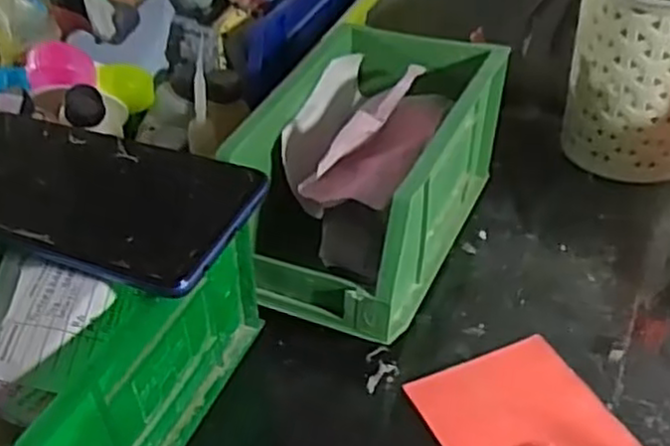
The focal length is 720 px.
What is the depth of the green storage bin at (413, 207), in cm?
38.8
